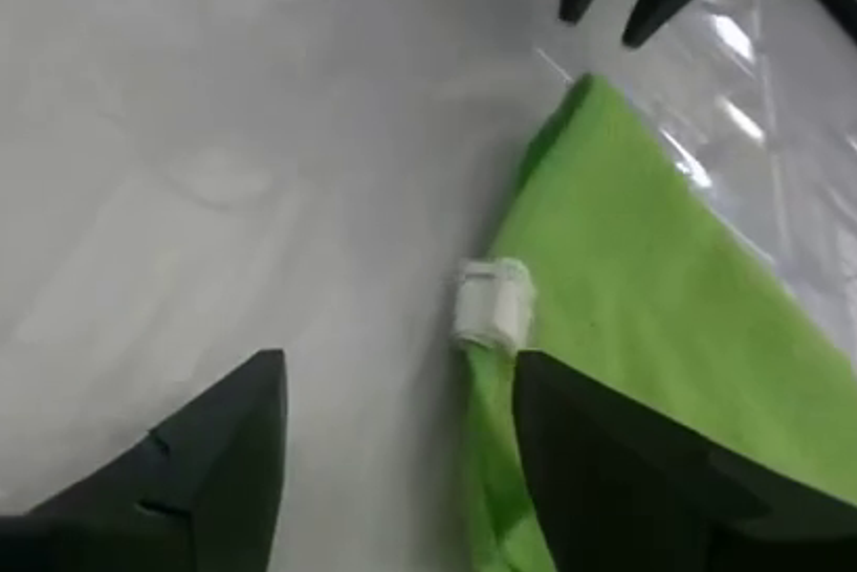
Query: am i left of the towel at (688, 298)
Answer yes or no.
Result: yes
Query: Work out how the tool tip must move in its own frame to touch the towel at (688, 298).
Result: 9.9 centimetres right, 2.8 centimetres down and 9.4 centimetres forward
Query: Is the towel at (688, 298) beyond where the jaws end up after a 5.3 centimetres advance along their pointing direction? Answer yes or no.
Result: yes
